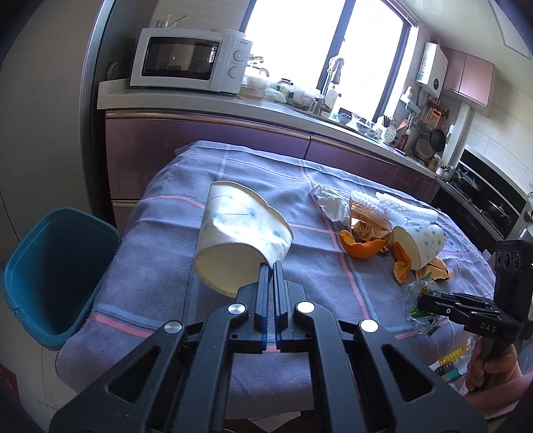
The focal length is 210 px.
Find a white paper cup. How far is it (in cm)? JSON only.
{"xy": [243, 233], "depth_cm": 13.0}
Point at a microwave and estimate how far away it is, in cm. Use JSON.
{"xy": [171, 57], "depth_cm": 52.7}
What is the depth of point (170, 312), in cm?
12.8
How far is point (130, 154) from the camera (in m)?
0.525
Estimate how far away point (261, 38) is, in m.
0.918
